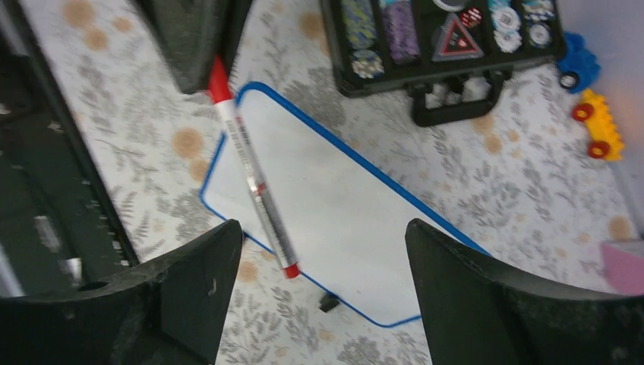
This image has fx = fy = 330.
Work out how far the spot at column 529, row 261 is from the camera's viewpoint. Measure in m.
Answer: 0.502 m.
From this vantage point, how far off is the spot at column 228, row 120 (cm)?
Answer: 16.4 cm.
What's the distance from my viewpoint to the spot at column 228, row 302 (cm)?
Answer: 13.0 cm.
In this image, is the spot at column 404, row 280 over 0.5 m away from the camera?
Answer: No.
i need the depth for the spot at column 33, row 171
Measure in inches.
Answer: 15.9 in.
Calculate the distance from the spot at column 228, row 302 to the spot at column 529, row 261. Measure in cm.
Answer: 51.8 cm.
